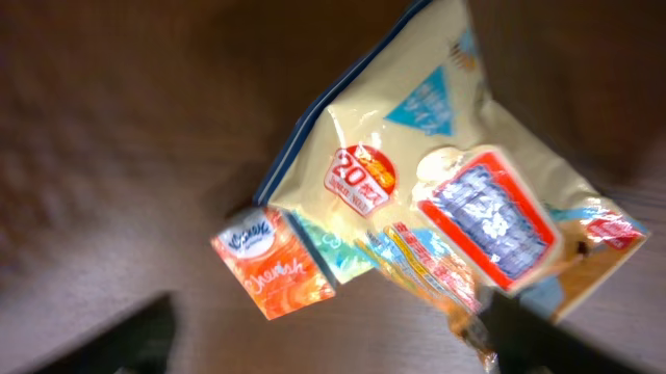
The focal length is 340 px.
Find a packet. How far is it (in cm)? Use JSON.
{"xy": [260, 245], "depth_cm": 20.6}
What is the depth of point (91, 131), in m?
0.208
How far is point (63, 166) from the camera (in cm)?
21.7
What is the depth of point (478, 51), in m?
0.189
